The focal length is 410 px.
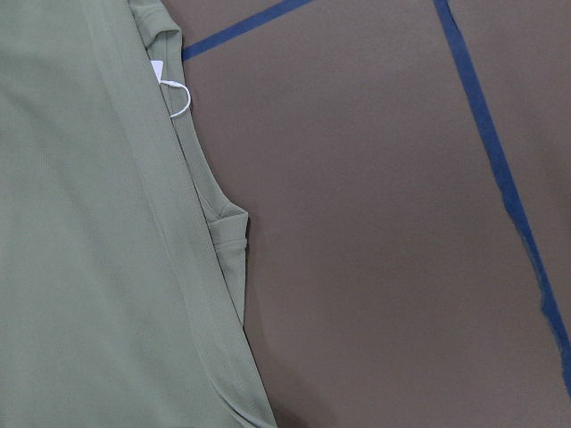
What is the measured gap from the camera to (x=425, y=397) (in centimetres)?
27.2

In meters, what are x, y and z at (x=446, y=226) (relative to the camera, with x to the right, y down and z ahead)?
(0.106, 0.009, 0.273)

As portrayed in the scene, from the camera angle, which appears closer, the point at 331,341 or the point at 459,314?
the point at 459,314

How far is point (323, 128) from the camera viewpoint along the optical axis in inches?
11.79

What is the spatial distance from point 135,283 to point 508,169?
11.32 inches

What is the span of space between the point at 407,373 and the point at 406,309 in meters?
0.042

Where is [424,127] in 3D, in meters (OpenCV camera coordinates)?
(0.093, -0.057, 0.279)

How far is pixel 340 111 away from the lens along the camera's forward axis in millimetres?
296

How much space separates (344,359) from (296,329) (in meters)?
0.039

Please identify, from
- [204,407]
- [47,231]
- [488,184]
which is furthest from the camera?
[47,231]

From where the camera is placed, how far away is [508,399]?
258mm

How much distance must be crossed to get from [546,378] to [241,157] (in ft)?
0.821

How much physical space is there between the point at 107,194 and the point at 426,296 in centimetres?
26.3

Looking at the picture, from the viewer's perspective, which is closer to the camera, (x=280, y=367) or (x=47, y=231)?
(x=280, y=367)

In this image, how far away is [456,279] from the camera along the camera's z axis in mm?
270

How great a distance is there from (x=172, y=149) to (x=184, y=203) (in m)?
0.045

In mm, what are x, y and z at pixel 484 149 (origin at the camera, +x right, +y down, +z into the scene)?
(128, -41, 268)

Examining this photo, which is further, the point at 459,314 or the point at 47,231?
the point at 47,231

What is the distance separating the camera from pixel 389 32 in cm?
28.8

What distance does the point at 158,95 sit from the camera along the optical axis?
33.5cm

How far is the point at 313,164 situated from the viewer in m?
0.300

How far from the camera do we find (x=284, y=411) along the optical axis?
0.975 ft

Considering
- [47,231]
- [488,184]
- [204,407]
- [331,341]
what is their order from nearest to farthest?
[488,184] → [331,341] → [204,407] → [47,231]
